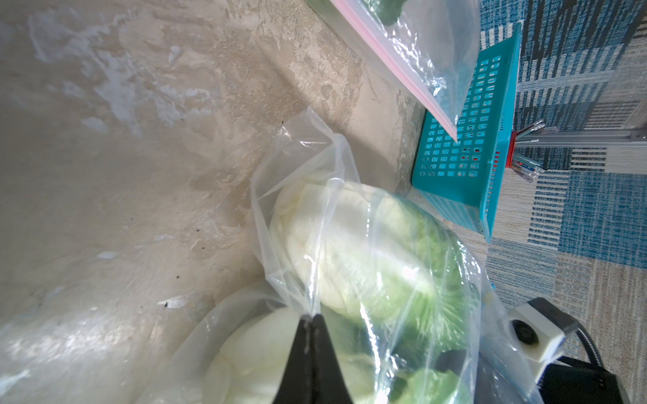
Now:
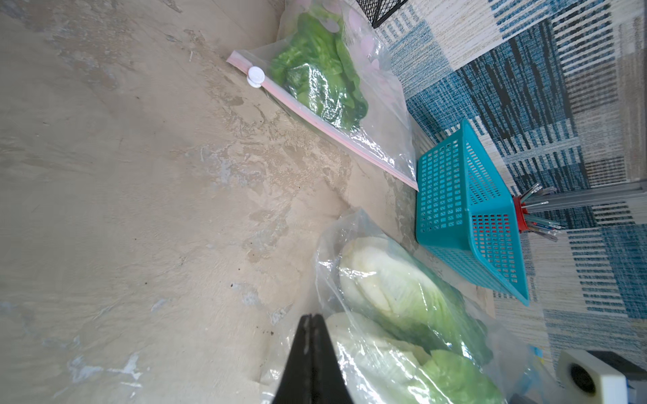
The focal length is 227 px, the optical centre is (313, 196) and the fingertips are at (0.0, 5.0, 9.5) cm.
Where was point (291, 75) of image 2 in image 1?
out of view
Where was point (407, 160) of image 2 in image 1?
[452, 88]
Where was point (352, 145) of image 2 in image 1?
[388, 53]
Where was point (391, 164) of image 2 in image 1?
[432, 92]
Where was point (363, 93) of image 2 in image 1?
out of view
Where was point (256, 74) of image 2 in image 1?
out of view
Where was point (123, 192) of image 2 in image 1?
out of view
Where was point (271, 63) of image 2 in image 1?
out of view
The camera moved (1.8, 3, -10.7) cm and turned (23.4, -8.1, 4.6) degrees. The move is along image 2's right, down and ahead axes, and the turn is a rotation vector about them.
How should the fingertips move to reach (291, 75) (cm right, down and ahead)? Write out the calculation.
Match in image 1: out of view, so can't triangulate
Estimated depth ≈ 22.1 cm
Right of the camera ≈ -2.1 cm
Down from the camera ≈ -11.1 cm
From the fingertips = (right, down, depth) - fingertips = (-2.1, -11.1, 22.1) - (0.0, 5.0, 9.5) = (-2.1, -16.1, 12.6) cm
Between the fingers? no
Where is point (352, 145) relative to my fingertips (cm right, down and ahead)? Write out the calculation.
Match in image 1: (388, 53)
Lens distortion: small
Without the rotation = (388, 53) rotated by (-23.4, 8.1, -4.6) degrees = (404, 151)
Parallax in x = 404 - 352 = 52 px
Pixels from centre = 404 - 313 = 91 px
Depth = (focal length · move right - pixels from centre · move ahead) / parallax = (227 · 1.8 - 91 · (-10.7)) / 52 = (408.6 - (-973.7)) / 52 = 1382.3 / 52 = 26.6 cm
Right of the camera ≈ 4.7 cm
Down from the camera ≈ -5.6 cm
From the fingertips = (right, down, depth) - fingertips = (4.7, -5.6, 26.6) - (0.0, 5.0, 9.5) = (4.7, -10.6, 17.1) cm
Between the fingers? no
